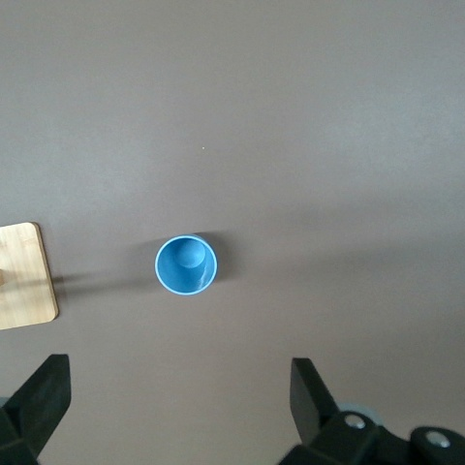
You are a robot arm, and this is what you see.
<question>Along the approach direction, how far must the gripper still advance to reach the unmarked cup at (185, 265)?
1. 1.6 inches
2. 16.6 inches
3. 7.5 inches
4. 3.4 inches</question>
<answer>2. 16.6 inches</answer>
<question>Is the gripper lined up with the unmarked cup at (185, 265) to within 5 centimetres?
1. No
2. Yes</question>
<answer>2. Yes</answer>
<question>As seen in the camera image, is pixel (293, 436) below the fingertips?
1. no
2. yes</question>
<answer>2. yes</answer>
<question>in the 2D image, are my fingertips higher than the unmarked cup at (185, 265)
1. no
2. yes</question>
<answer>1. no</answer>
